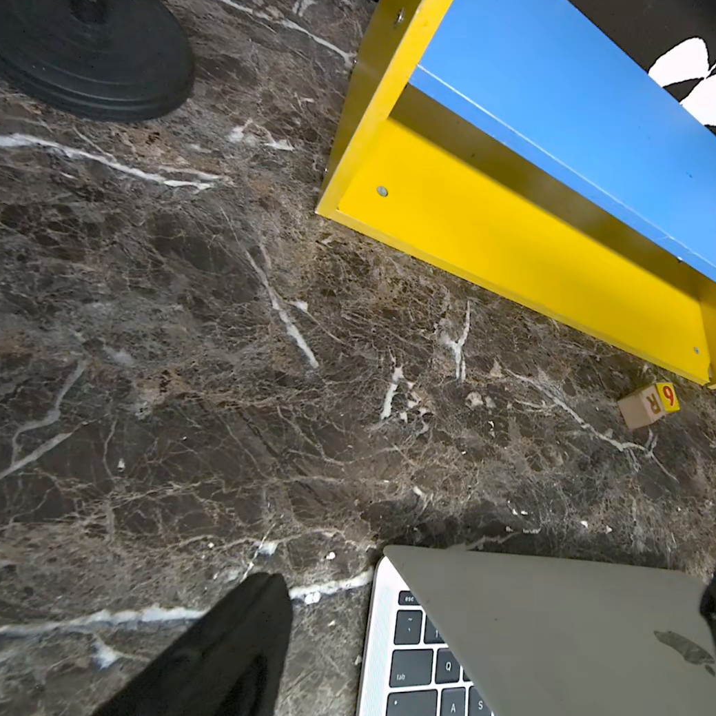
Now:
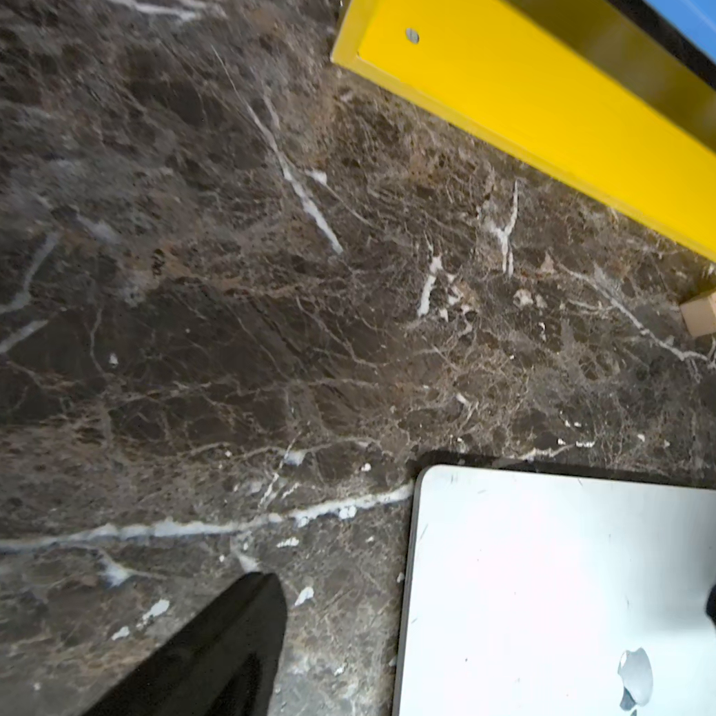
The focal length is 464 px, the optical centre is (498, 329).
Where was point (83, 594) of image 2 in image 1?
[76, 675]
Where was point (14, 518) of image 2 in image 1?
[26, 605]
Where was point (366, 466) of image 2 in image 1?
[331, 554]
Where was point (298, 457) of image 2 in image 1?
[271, 547]
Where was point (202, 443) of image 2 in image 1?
[190, 536]
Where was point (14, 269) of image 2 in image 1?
[49, 391]
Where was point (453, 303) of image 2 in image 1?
[412, 406]
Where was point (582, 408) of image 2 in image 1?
[528, 498]
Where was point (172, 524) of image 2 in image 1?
[158, 610]
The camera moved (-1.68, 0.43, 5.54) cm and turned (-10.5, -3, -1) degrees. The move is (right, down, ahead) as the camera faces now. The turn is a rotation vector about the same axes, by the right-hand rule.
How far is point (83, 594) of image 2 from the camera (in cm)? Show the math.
Match in image 1: (76, 675)
Lens distortion: small, but non-square pixels can throw off triangulation
Depth ≈ 16.8 cm
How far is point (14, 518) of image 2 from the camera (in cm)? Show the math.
Match in image 1: (26, 605)
Lens distortion: small, but non-square pixels can throw off triangulation
Depth ≈ 16.3 cm
